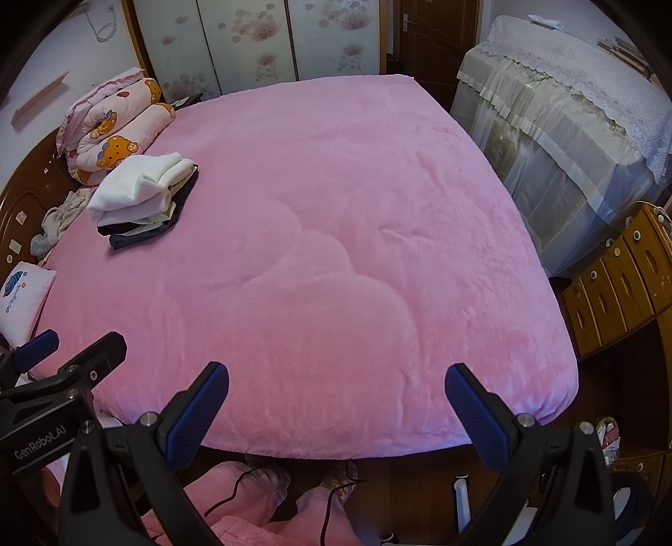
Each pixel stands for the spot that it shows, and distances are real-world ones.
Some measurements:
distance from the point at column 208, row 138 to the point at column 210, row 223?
58.6 cm.

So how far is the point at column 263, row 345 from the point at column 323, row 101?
105.3 cm.

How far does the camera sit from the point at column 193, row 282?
49.2 cm.

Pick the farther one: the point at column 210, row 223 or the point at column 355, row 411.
The point at column 210, row 223.

